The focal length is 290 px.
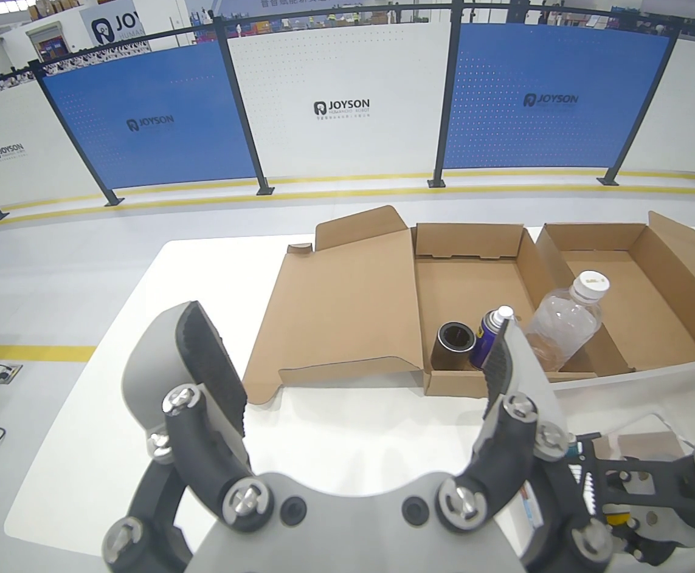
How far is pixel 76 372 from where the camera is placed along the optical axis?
1.39m

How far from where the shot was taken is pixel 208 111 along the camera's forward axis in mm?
2233

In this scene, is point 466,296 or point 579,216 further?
point 579,216

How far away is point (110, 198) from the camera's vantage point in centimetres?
276.9

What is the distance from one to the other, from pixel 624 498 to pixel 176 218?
112.26 inches

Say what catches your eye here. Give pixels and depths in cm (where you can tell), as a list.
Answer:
- spray can [490,330]
- black cylinder [457,342]: 40.1 cm
- clear bottle [564,325]

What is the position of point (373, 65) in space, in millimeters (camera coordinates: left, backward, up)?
(-175, -1995, 1486)

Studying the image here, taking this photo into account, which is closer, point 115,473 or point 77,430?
point 115,473

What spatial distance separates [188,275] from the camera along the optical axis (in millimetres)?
624

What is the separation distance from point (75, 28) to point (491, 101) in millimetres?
3857

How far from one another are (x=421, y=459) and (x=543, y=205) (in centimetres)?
240.6

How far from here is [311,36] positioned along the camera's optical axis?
189.9 cm

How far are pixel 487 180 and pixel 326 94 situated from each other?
4.725 ft

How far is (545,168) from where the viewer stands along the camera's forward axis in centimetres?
240.9

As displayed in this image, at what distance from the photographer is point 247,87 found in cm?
211.4

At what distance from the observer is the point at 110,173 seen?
8.620ft

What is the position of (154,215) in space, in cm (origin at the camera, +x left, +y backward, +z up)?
(163.6, -248.6, 60.3)

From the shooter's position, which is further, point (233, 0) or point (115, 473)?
point (233, 0)
